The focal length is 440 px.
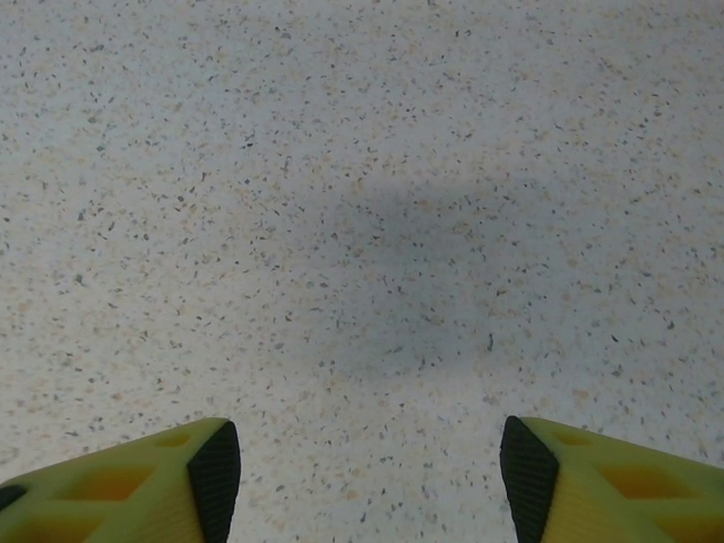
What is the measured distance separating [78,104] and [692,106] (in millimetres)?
326

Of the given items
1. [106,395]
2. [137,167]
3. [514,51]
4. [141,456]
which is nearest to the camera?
[141,456]

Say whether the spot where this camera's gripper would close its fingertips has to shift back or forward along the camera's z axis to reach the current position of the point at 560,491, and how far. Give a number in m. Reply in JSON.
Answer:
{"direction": "back", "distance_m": 0.026}

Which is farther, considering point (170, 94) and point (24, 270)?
point (170, 94)

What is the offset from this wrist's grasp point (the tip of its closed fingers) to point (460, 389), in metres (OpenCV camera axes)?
(0.041, 0.015, 0.102)

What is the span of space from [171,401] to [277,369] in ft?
0.155

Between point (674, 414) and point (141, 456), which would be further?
point (674, 414)

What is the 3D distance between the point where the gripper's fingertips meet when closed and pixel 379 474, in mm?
104

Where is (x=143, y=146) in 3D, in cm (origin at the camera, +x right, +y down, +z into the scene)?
(-11.1, -6.5, 22.2)

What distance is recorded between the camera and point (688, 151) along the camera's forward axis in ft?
0.753

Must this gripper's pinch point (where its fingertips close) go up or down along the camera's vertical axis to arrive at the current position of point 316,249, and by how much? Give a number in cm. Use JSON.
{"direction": "up", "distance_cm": 4.7}

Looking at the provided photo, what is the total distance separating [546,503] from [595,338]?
15.2cm

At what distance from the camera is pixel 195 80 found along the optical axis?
0.763ft

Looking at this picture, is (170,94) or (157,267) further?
(170,94)

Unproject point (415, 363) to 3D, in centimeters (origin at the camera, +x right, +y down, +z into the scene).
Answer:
(2.3, 3.9, 19.7)

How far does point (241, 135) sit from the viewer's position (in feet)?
0.738

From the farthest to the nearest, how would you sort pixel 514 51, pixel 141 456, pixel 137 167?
pixel 514 51 > pixel 137 167 > pixel 141 456

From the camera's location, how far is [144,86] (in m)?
0.231

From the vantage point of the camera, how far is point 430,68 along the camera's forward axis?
0.783 ft

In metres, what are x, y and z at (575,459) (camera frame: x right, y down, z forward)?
(0.033, 0.029, 0.069)

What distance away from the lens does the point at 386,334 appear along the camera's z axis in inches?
7.89

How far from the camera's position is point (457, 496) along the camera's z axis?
18.4 cm

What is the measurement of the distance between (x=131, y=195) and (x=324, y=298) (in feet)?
0.354

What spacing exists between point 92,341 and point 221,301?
2.33 inches

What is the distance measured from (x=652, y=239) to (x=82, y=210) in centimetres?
27.9

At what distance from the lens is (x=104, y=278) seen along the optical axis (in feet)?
0.668

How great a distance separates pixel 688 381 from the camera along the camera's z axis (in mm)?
198
